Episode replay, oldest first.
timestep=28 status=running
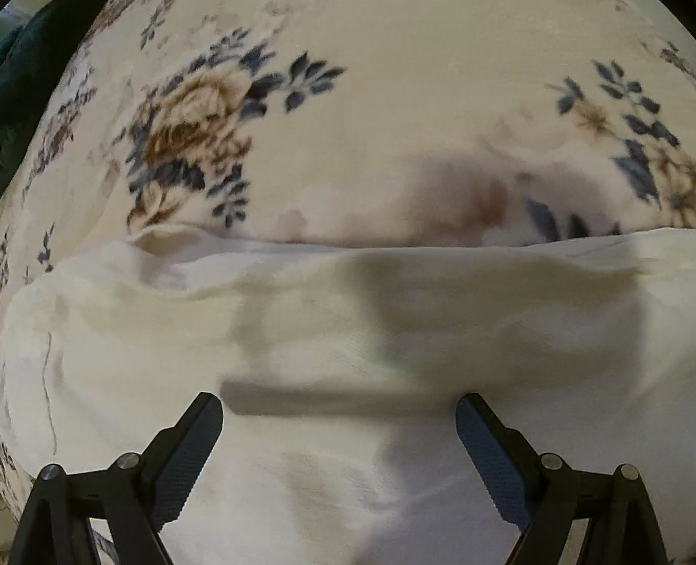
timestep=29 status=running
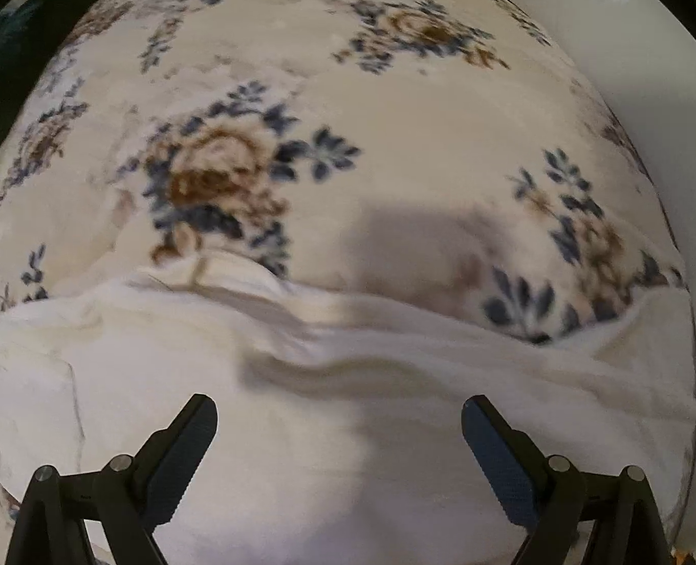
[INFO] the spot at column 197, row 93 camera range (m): 0.253
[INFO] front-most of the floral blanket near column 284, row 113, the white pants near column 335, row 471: white pants
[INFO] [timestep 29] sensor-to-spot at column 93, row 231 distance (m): 0.215
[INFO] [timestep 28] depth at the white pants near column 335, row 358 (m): 0.116
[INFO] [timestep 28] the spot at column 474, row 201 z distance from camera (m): 0.132
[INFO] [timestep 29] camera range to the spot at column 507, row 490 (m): 0.067
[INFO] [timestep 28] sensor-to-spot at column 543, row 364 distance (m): 0.100
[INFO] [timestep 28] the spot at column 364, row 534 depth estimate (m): 0.102
